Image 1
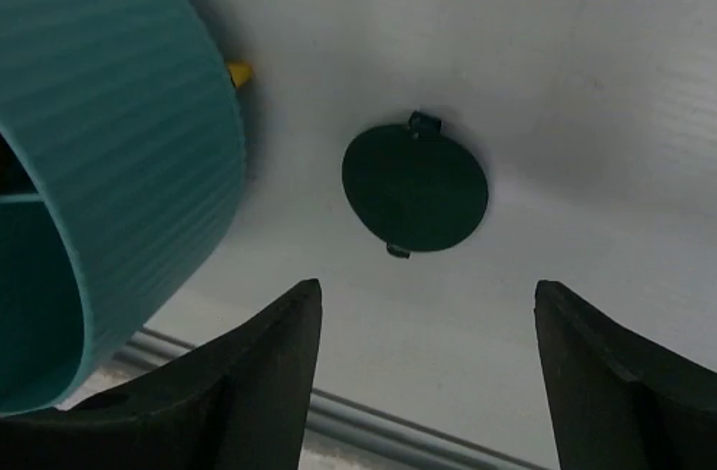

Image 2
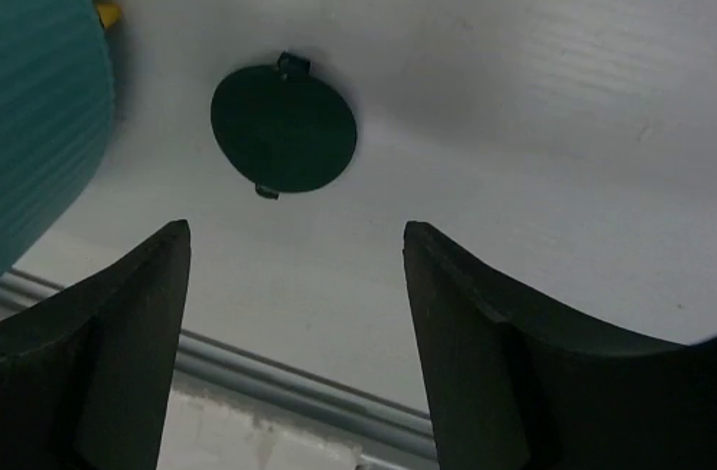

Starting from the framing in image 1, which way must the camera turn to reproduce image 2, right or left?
right
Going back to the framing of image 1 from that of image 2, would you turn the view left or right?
left
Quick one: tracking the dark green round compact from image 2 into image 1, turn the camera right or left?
right
